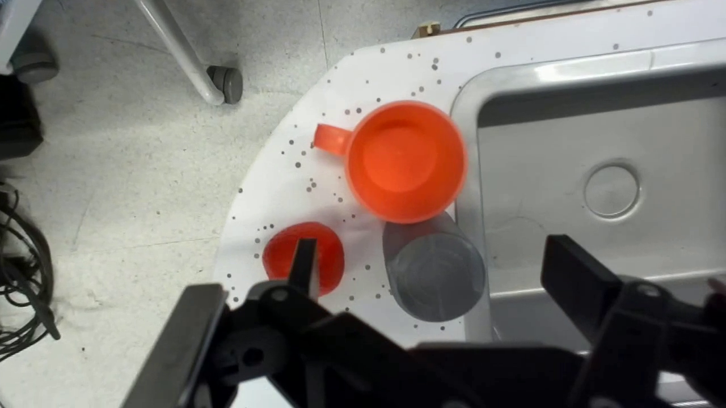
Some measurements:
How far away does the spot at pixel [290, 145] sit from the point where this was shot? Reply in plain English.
The depth is 9.3in.
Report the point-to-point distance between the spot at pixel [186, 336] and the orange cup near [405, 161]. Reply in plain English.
~6.5in
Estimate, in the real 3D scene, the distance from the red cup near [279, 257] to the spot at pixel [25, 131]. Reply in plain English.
31.9in or so.
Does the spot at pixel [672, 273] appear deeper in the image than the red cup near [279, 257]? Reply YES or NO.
YES
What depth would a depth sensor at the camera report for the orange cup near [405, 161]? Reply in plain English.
Estimated at 9.2in.
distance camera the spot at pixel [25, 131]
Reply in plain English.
Looks like 30.2in.
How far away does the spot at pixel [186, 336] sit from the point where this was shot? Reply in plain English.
Its depth is about 3.5in.
